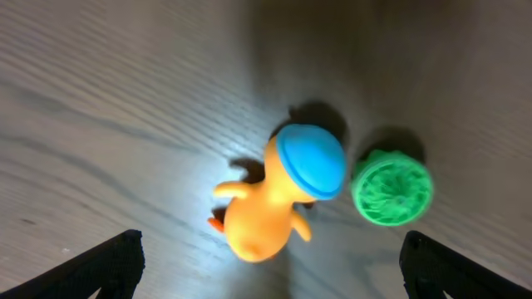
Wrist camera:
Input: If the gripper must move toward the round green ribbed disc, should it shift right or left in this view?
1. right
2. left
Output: 1
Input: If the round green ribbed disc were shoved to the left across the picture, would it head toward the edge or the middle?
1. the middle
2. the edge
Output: 1
